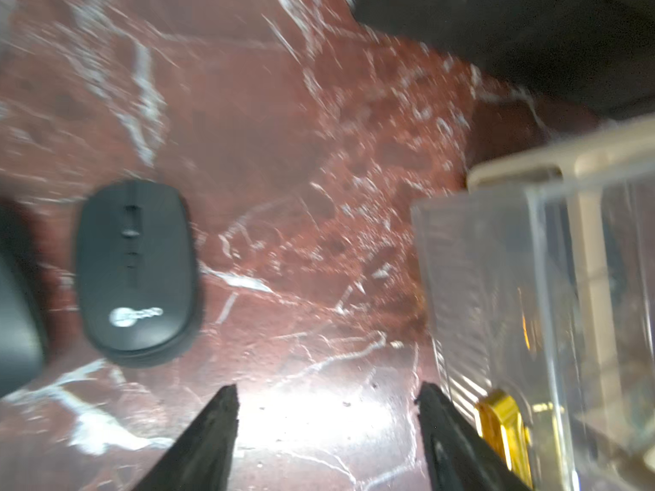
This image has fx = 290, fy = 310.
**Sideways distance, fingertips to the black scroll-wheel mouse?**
3.9 inches left.

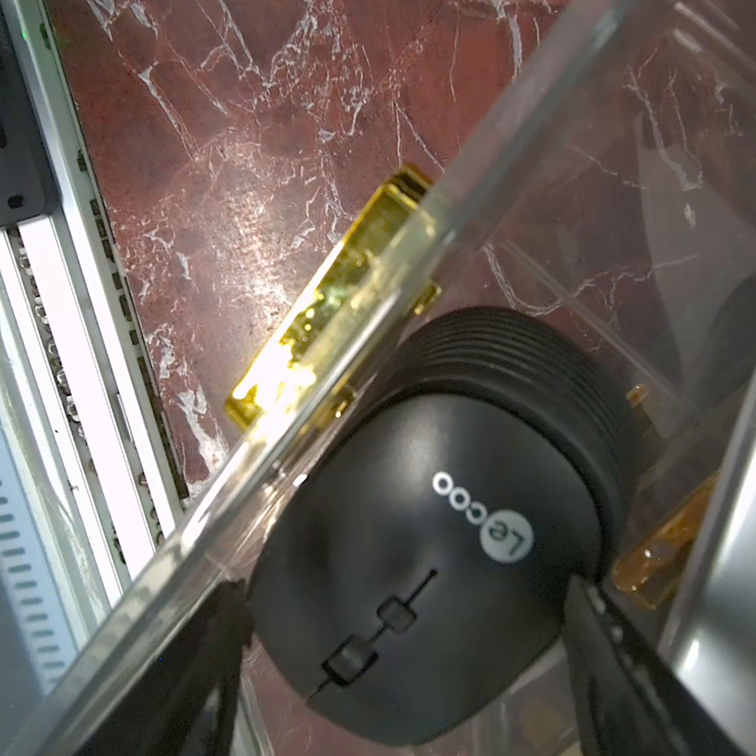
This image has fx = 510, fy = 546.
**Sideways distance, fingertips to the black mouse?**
0.4 inches right.

